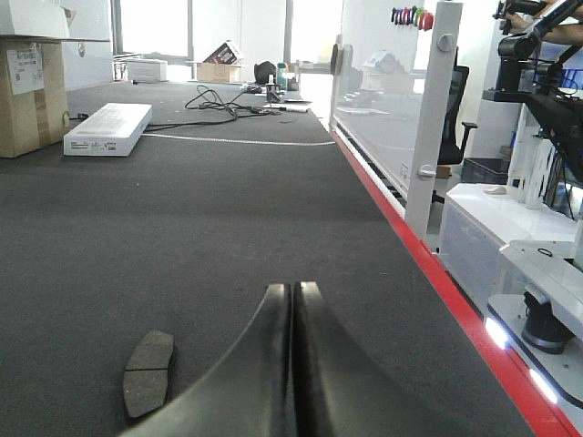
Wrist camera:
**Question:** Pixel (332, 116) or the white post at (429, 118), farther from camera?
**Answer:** Pixel (332, 116) is more distant.

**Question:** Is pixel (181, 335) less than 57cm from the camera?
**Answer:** yes

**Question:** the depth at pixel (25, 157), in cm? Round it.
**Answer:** The depth is 101cm.

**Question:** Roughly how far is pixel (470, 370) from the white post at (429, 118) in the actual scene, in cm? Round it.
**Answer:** Estimated: 43cm.

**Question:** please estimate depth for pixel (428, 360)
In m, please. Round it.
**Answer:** I'd estimate 0.42m.

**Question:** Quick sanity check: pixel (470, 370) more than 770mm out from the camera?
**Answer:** no

